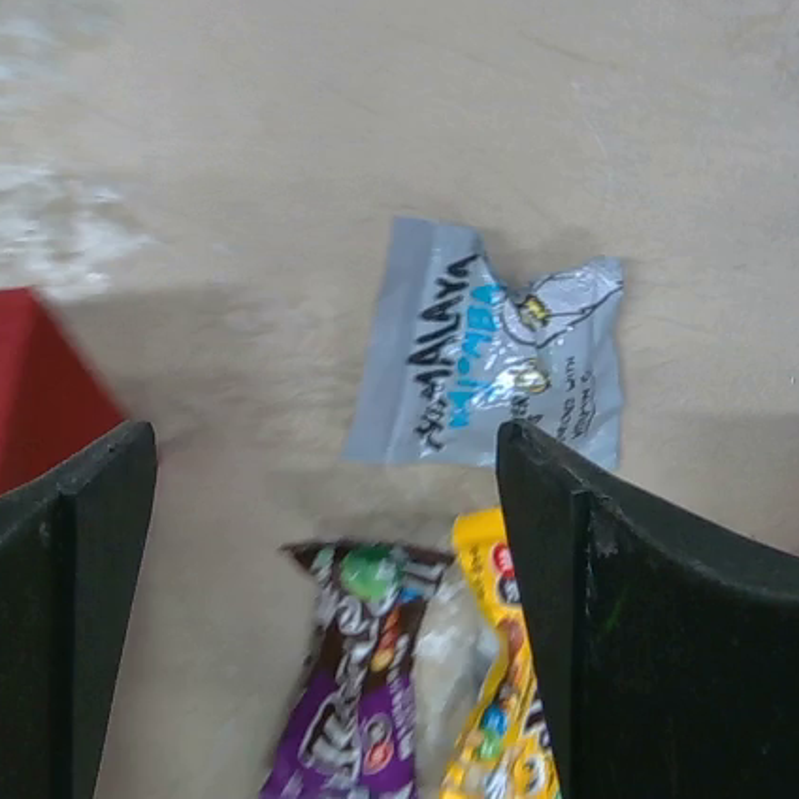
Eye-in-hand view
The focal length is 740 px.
Name the horizontal direction in the image that the yellow packet at x=504, y=752 should be moved to align with the gripper.
Left.
For a robot that picked up the purple packet at x=345, y=747, which way would it carry it to reach the yellow packet at x=504, y=752, left or right in the frame?
Right.
